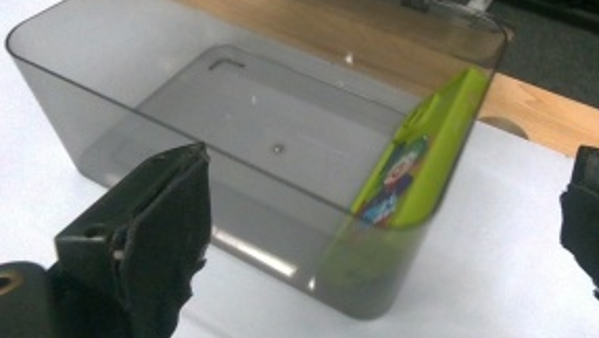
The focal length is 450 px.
[request] What's the camera's distance to the surface at [132, 307]?
[reply] 7.0 cm.
[request] What's the camera's distance to the package at [422, 151]?
[reply] 24.7 cm.
[request] What's the camera's distance to the box at [245, 105]?
[reply] 34.9 cm.
[request] What's the camera's distance to the surface at [132, 213]?
[reply] 7.1 cm.
[request] What's the camera's distance to the surface at [274, 326]?
[reply] 24.5 cm.
[request] What's the camera's distance to the surface at [46, 247]?
[reply] 27.3 cm.
[request] What distance separates the surface at [120, 243] from the camera?
[reply] 6.7 cm.
[request] I wonder if the surface at [547, 174] is further away from the camera than the surface at [163, 178]. True or false?
[reply] True.
